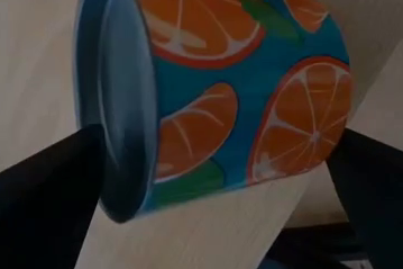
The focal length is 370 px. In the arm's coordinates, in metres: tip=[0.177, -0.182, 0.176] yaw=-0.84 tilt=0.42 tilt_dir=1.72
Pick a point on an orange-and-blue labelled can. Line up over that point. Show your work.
Orange-and-blue labelled can: at (220, 90)
Spot straight below the gripper: (223, 145)
Error right in the picture ≈ 0.008 m
Error up in the picture ≈ 0.021 m
Picture right, in the arm's axes = (cos(yaw), sin(yaw)) = (cos(-0.84), sin(-0.84)) = (0.667, -0.745)
Picture up, in the arm's axes = (-sin(yaw), cos(yaw)) = (0.745, 0.667)
Move = error right × picture right + error up × picture up = 0.008 × (0.667, -0.745) + 0.021 × (0.745, 0.667) = (0.021, 0.008) m
Goal = tip + move = (0.177, -0.182) + (0.021, 0.008) = (0.198, -0.174) m
Distance to move = √(0.021² + 0.008²) = 0.022 m
Lined up before moving (within 0.02 m)? 0.022 ≥ 0.02, so no
